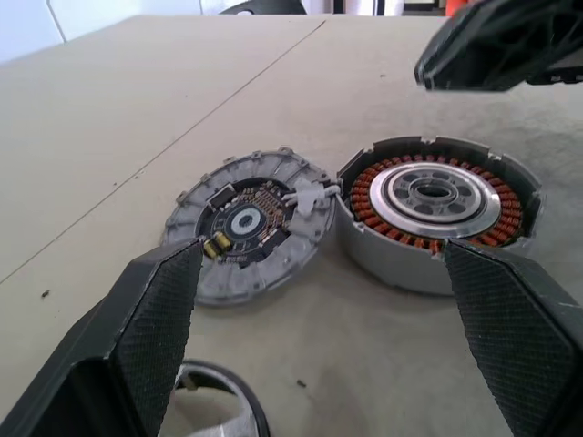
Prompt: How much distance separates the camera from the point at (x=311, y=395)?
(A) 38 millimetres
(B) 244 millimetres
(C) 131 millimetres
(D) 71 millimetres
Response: C

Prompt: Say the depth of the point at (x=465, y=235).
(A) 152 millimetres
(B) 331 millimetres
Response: A

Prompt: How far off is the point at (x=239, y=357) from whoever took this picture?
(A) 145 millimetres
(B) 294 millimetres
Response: A

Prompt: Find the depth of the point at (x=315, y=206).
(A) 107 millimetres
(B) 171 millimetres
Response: B

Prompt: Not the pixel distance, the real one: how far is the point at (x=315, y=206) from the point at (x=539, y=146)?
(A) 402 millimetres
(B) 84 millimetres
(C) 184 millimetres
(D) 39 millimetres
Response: C

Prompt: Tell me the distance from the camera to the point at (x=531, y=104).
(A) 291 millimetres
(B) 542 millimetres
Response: A

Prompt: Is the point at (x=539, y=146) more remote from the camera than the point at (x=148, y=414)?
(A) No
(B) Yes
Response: B

